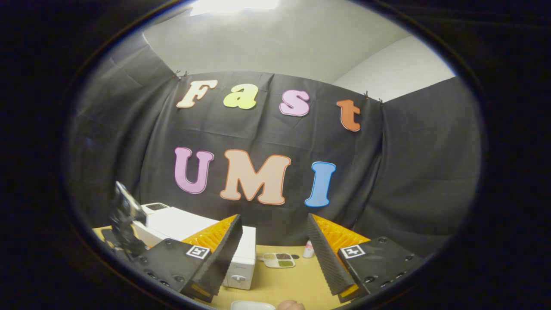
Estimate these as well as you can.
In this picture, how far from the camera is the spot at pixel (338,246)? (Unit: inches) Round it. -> 3in
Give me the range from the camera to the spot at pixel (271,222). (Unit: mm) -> 743mm
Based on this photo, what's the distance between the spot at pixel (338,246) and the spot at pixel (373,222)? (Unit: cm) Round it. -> 95cm
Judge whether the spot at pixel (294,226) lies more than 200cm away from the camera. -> no
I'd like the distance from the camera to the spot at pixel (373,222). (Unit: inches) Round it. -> 26in
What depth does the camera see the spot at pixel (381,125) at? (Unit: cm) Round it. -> 86cm
